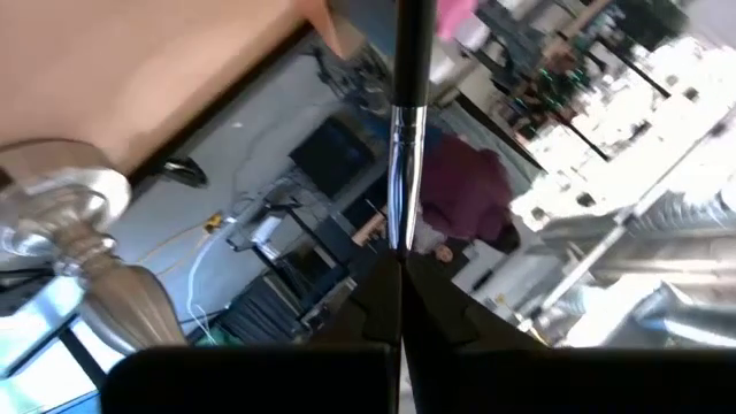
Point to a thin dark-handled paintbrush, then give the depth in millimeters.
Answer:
(405, 138), 84 millimeters

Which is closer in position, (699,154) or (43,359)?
(43,359)

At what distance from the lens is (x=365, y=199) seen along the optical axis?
3020mm

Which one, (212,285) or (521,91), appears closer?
(521,91)

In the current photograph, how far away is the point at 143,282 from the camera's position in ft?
1.028

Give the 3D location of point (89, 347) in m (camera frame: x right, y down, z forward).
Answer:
(-1.792, 0.931, 2.396)

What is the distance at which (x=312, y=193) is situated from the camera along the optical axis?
10.673 ft

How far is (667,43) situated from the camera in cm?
318.2

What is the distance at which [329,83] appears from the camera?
175.6 cm

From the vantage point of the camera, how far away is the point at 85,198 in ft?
1.058

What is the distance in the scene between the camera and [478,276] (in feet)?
12.052

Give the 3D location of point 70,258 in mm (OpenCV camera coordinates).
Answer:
(-242, 44, 303)

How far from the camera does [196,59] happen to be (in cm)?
34.8

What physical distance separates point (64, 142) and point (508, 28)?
11.423 feet

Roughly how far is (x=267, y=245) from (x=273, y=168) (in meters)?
0.973

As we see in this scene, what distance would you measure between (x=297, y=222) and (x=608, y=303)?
2.762 metres

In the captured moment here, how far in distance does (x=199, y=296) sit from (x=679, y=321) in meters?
4.019

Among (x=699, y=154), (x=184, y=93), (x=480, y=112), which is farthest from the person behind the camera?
(x=480, y=112)
